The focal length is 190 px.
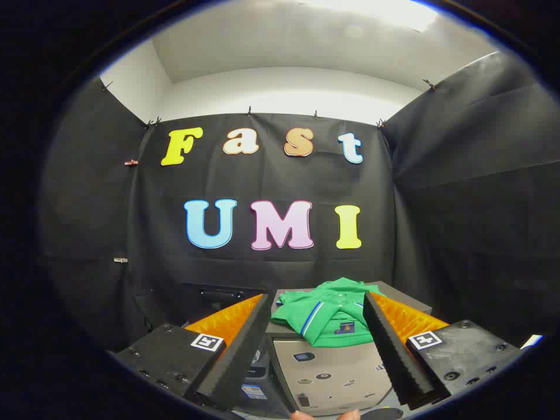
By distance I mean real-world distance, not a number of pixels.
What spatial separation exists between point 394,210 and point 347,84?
4.903 feet

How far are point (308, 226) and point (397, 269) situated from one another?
2.192ft

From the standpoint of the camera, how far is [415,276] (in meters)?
0.88

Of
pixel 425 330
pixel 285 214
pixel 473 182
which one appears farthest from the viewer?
pixel 285 214

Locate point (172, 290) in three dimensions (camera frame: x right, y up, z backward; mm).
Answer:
(-758, -588, -1025)

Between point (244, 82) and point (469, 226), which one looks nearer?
point (469, 226)

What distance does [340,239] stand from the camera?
3.699 feet

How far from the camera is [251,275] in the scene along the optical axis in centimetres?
106.3

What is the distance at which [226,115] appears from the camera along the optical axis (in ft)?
4.36

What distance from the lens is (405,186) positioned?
97.8 centimetres

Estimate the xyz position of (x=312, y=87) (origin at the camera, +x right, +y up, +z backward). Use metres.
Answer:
(0.230, 1.318, -1.426)

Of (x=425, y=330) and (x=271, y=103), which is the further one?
(x=271, y=103)

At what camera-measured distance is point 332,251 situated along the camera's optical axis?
1112 millimetres

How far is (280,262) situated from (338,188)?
2.146 feet

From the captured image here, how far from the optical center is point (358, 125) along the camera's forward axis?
129.9 centimetres

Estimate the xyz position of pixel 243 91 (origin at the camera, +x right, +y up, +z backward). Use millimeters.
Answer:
(-408, 1243, -1433)

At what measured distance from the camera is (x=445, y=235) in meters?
0.69

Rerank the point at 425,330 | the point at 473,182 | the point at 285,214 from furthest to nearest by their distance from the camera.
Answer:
the point at 285,214, the point at 473,182, the point at 425,330

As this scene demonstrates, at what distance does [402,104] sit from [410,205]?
1364 millimetres

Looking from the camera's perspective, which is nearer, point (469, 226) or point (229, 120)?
point (469, 226)

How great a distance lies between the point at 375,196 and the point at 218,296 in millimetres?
1161

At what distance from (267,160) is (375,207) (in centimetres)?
81.3

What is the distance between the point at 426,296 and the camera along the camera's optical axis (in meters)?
0.77
